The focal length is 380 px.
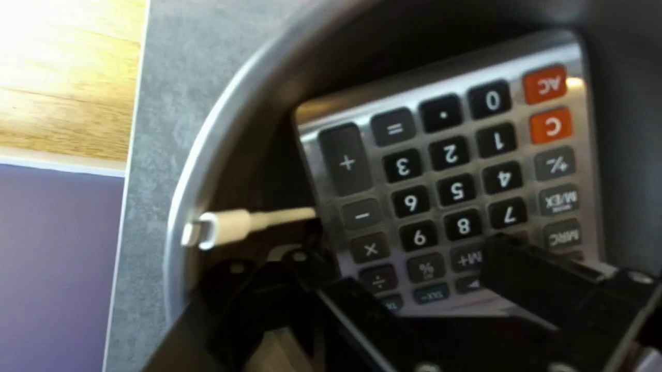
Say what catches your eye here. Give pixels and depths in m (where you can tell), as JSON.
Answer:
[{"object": "silver bowl", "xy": [207, 140], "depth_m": 0.102}, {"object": "white cable plug", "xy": [230, 227]}, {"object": "calculator", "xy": [439, 173], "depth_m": 0.132}]

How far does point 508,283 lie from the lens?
137 millimetres

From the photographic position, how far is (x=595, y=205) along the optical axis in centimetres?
13.8

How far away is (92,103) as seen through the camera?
2.493ft

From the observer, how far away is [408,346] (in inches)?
2.96

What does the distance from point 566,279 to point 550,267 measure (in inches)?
0.63

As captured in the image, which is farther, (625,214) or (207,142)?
(625,214)

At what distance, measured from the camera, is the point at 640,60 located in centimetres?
13.7

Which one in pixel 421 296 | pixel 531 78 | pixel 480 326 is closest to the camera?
pixel 480 326

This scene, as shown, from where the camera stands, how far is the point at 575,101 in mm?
126

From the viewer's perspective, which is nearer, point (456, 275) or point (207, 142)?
point (207, 142)

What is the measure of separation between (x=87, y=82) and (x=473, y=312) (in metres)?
0.849

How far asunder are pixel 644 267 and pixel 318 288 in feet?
0.520

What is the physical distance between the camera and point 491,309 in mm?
145

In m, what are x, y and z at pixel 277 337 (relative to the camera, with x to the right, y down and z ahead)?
(-0.017, 0.045, 0.114)

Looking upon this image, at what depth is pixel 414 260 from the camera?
5.55 inches

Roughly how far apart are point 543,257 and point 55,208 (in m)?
0.660

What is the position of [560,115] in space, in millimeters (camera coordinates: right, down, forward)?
(76, -24, 127)
